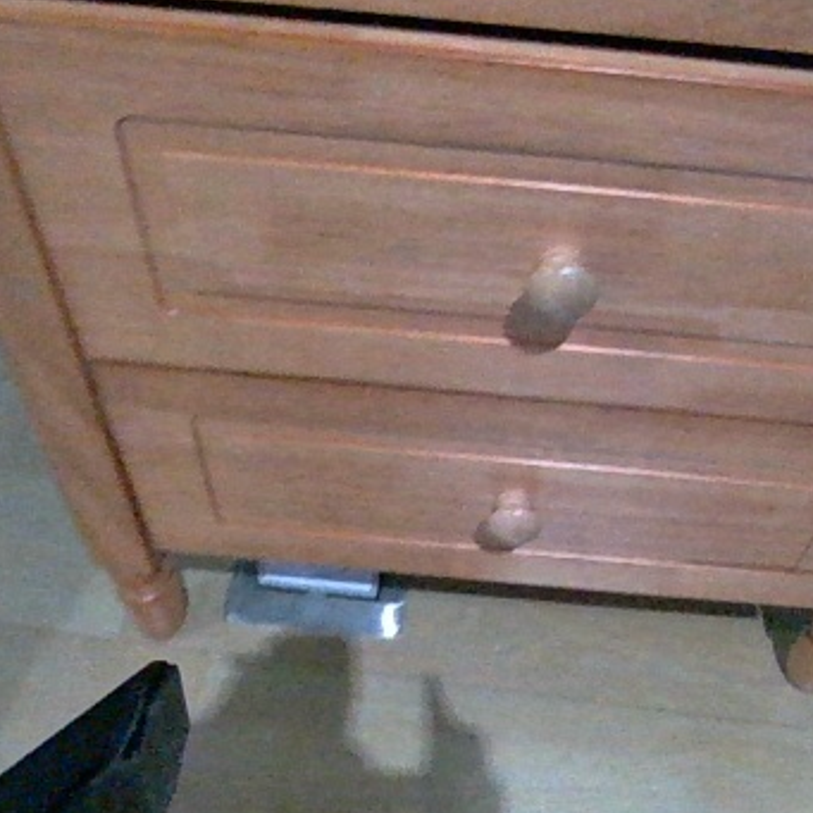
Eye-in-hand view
<question>From this vantage point, how far off is the round wooden knob at 559,299? Round it.</question>
<answer>12 inches</answer>
<question>Is the round wooden knob at 559,299 on the gripper's line, within 0.63 inches?</question>
<answer>no</answer>
